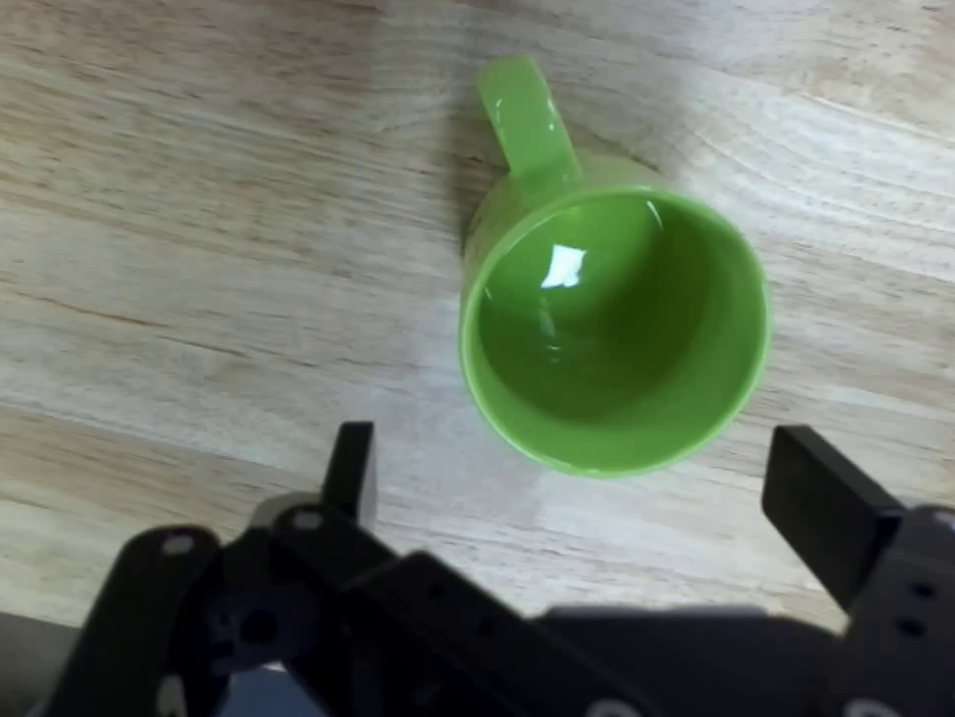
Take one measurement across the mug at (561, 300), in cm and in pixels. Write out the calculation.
Real span ≈ 7.7 cm
Endpoints: (477, 404), (657, 183)
Span in pixels = √((657 - 477)² + (404 - 183)²) = 285 px
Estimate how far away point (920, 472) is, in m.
0.32
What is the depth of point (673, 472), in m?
0.33
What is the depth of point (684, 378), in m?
0.23
